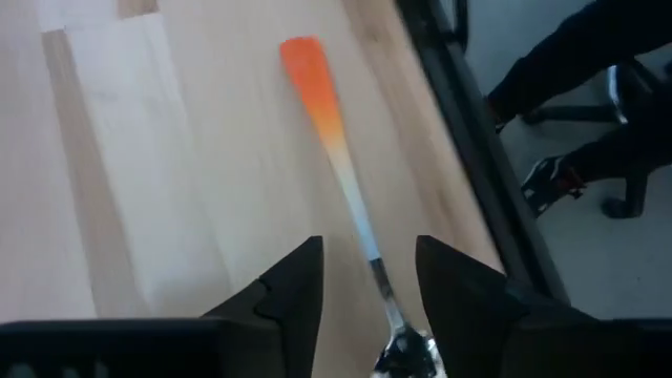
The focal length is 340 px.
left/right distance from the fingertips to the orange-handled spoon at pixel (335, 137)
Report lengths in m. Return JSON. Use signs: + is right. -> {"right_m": -0.012}
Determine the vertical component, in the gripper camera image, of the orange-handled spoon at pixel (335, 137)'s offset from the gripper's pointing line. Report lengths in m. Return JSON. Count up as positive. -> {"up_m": 0.031}
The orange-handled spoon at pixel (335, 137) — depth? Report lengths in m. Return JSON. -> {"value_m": 0.131}
